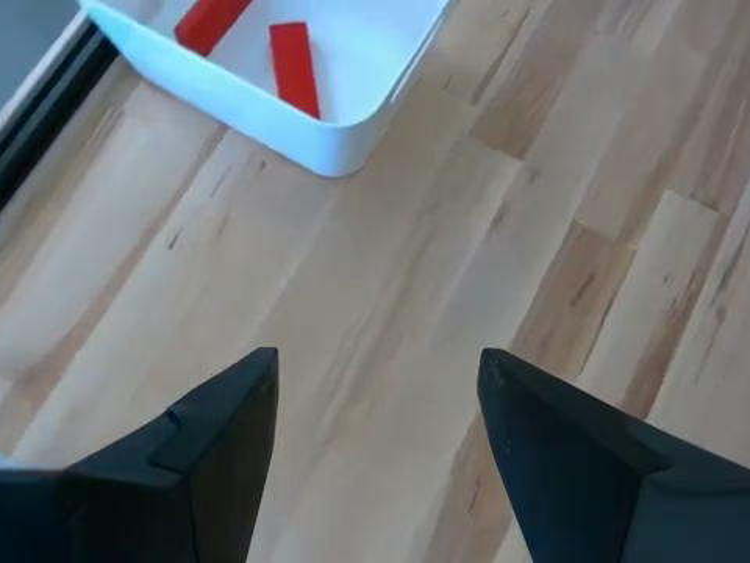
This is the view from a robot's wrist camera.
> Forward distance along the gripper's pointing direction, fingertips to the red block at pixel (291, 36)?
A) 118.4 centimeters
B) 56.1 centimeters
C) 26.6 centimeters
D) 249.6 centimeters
C
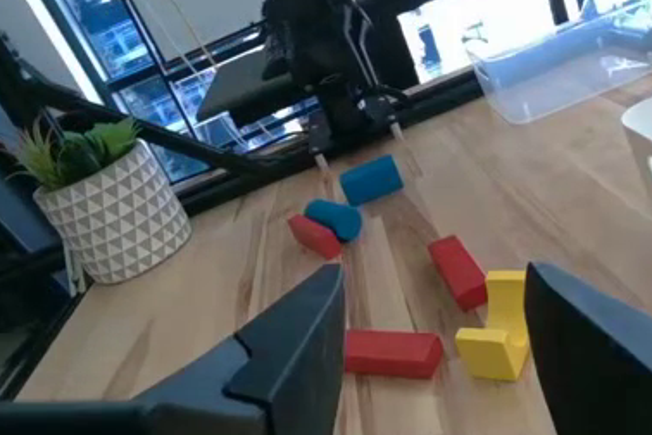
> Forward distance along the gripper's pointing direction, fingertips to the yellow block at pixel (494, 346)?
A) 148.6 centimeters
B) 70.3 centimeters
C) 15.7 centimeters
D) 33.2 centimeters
C
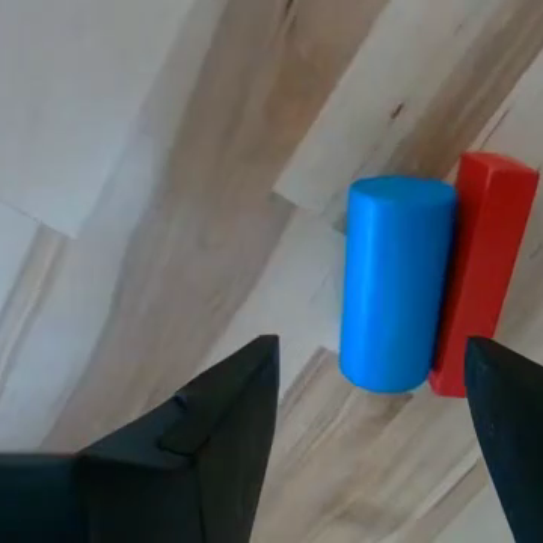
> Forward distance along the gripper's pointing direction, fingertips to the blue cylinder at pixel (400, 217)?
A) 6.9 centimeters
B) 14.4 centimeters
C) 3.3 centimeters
C
